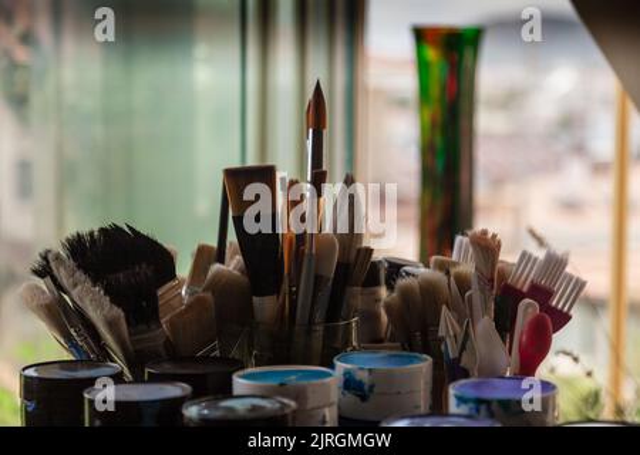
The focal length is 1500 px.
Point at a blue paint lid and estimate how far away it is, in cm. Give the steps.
Position in the image: (501, 387)
Opposite edges: (451, 388), (556, 387)
Size in the image = sqrt((556 - 451)^2 + (388 - 387)^2) = 105 px
True size: about 7.6 cm
Distance = focal length * true size / size in the image = 1500 * 7.6 / 105 = 108.6 cm
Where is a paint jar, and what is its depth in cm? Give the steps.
Position in the image: (438, 421)
Opposite edges: (380, 424), (501, 425)
Size in the image = sqrt((501 - 380)^2 + (425 - 424)^2) = 121 px
True size: about 8.2 cm
Distance = focal length * true size / size in the image = 1500 * 8.2 / 121 = 101.7 cm
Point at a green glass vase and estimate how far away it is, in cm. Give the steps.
Position in the image: (445, 132)
Opposite edges: (443, 252), (448, 27)
Size in the image = sqrt((448 - 443)^2 + (252 - 27)^2) = 225 px
True size: about 21.9 cm
Distance = focal length * true size / size in the image = 1500 * 21.9 / 225 = 146.0 cm
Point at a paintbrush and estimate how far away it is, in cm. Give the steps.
Position in the image: (258, 238)
Opposite edges: (248, 167), (270, 323)
Size in the image = sqrt((270 - 248)^2 + (323 - 167)^2) = 158 px
True size: about 12.5 cm
Distance = focal length * true size / size in the image = 1500 * 12.5 / 158 = 118.7 cm
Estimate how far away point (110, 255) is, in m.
1.17
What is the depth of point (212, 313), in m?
1.20
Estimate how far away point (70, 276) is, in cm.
116.7
